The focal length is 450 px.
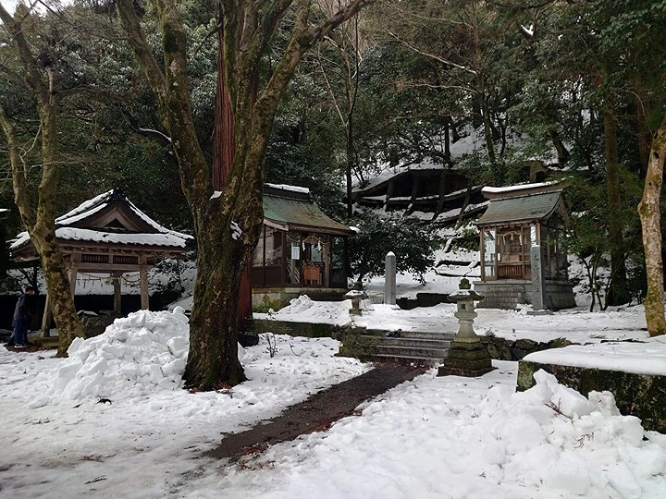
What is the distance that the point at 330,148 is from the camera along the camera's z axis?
27828 millimetres

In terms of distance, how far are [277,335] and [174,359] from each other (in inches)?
192

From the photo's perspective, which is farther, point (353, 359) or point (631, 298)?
point (631, 298)

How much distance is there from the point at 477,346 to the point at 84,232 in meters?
9.16

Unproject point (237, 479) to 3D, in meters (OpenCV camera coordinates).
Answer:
(-0.77, 1.84, 3.61)

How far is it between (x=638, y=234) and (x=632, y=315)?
2.29 meters

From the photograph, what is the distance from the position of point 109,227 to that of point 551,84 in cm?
1718

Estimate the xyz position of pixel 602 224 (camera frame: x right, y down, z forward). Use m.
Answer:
(8.11, -0.76, 13.55)

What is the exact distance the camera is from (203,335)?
21.1 ft

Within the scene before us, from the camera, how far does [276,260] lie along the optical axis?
1934cm

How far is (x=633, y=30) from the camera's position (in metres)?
7.93

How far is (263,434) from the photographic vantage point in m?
4.87

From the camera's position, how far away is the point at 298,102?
2253 centimetres

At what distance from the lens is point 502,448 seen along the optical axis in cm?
373

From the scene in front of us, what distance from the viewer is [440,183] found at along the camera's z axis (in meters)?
30.1

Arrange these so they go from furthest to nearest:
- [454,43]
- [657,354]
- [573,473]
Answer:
[454,43] → [657,354] → [573,473]

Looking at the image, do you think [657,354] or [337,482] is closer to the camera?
[337,482]

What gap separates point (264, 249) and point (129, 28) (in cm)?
1257

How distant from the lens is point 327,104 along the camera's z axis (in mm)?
25531

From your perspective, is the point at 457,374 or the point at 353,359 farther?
the point at 353,359

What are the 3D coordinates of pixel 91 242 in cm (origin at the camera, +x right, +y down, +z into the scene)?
(-575, -17, 1072)

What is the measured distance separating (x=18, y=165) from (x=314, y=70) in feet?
62.0

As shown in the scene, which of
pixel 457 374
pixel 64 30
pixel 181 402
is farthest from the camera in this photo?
pixel 64 30
